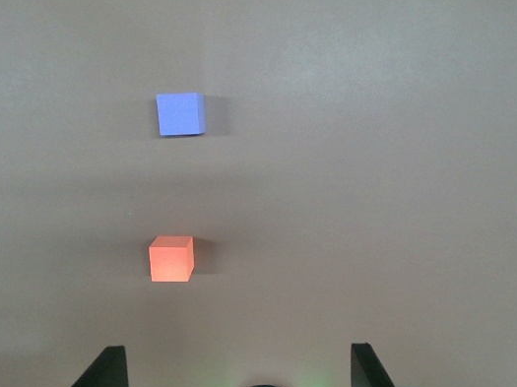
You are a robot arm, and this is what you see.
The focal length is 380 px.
Which way, left or right, should you tell someone standing in front of the camera and facing it to turn so the orange block at x=170, y=254 is straight ahead?
Answer: right
In a vertically flipped version of this photo, is the orange block at x=170, y=254 on the left or right?
Answer: left
Picture a shutter sliding down over the image from the top. Which gets covered first: the blue block at x=181, y=109 or the orange block at x=170, y=254?
Answer: the blue block
